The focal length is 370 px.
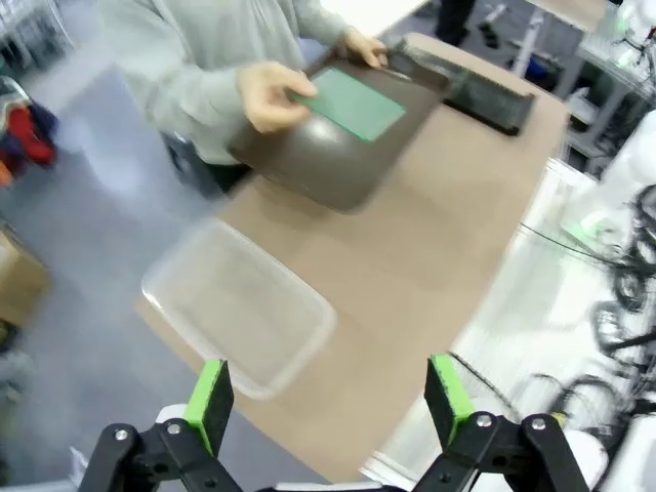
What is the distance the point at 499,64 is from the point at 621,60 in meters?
1.201

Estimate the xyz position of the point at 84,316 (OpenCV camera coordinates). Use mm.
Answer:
(-1281, 343, 1624)

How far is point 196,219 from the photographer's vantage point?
1856 mm

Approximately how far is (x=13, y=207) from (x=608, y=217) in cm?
334.2

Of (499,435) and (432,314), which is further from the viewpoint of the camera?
(432,314)

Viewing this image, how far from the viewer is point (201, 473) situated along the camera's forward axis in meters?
0.081

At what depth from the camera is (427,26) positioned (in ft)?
8.318

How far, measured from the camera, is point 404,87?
0.699 metres

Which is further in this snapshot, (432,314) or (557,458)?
(432,314)

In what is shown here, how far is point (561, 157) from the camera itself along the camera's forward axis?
1.893 m

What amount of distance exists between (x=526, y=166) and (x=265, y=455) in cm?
140.5

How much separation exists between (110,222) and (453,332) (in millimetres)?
1952

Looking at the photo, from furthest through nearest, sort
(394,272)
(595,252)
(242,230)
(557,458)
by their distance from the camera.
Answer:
(595,252)
(242,230)
(394,272)
(557,458)

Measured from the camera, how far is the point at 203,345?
2.005ft

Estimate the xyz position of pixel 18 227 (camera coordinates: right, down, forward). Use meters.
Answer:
(-2.162, -0.166, 1.924)

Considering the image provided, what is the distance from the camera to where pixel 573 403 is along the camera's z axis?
72.0 centimetres

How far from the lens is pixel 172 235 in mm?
1822

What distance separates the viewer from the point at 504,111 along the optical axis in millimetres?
900

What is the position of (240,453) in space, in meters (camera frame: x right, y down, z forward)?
(-0.369, 0.846, 1.354)

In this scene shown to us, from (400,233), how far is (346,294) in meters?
0.179

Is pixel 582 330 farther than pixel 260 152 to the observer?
Yes

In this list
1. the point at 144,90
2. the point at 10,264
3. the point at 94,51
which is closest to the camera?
the point at 144,90

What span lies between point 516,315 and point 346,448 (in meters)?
0.522
